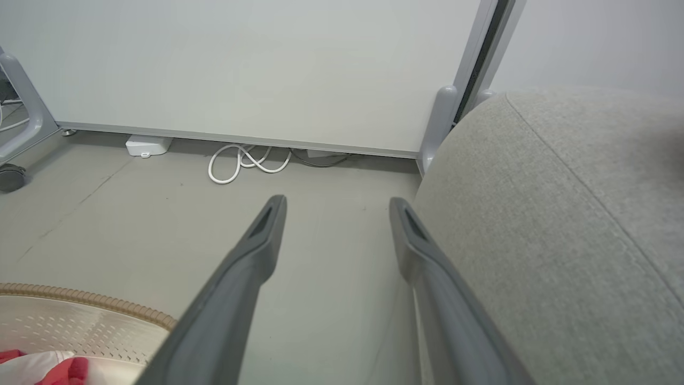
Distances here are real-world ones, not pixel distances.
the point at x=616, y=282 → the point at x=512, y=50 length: 504 mm
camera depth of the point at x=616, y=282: 107 mm
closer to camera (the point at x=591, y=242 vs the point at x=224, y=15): The point at x=591, y=242
